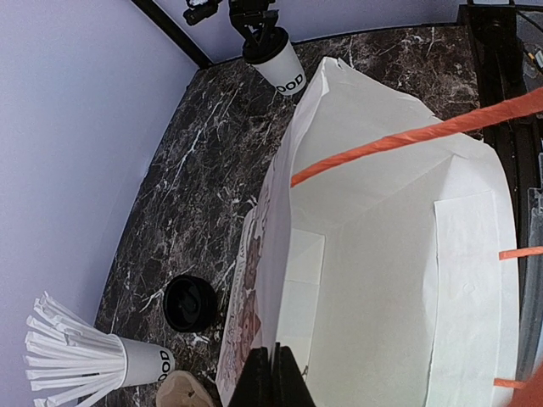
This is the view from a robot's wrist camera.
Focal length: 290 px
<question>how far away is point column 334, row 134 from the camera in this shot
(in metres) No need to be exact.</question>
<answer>0.16 metres</answer>
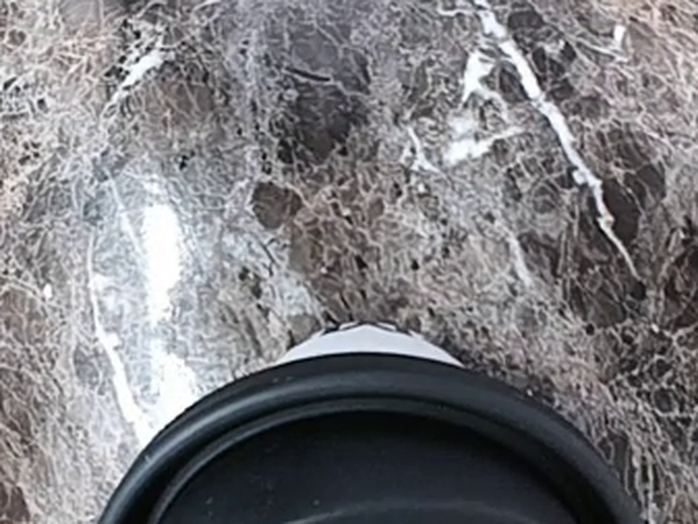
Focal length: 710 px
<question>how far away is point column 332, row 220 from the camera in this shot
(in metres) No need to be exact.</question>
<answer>0.23 metres</answer>
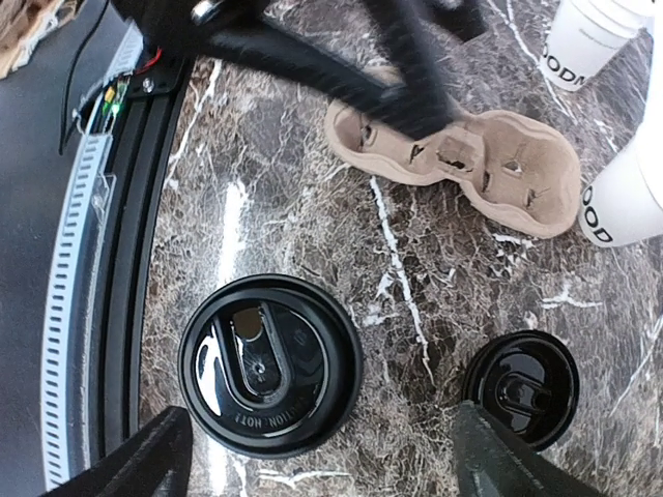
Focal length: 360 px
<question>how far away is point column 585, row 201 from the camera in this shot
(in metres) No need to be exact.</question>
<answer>0.26 metres</answer>
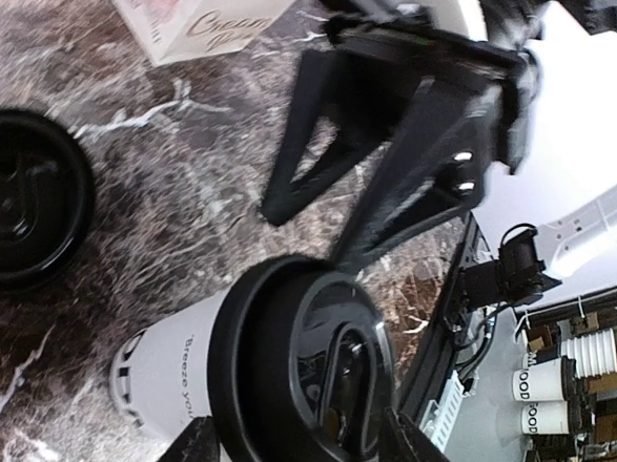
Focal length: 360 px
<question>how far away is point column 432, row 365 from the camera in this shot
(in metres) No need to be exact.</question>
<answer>0.39 metres</answer>
